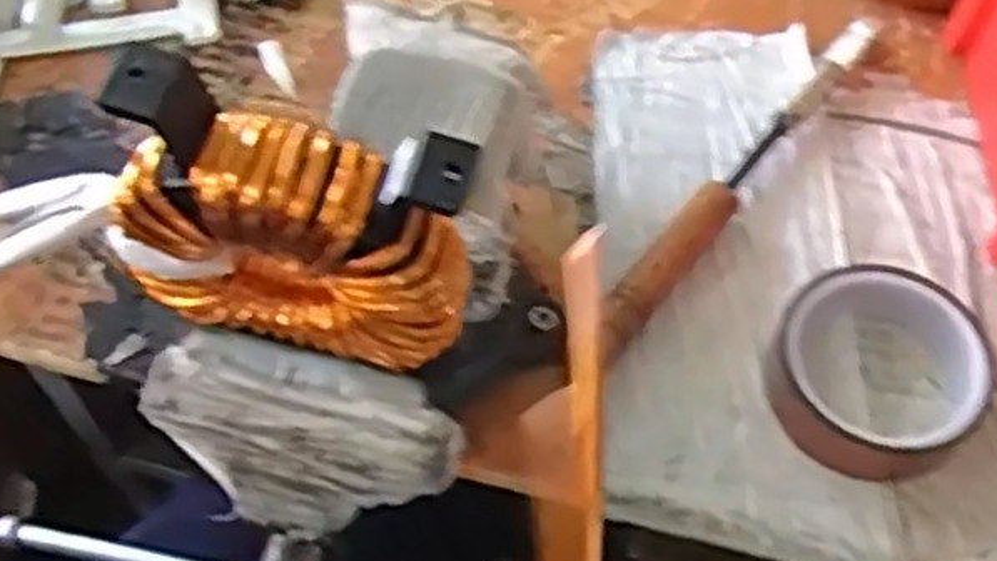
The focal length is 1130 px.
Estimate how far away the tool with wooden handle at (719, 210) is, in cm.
56.3
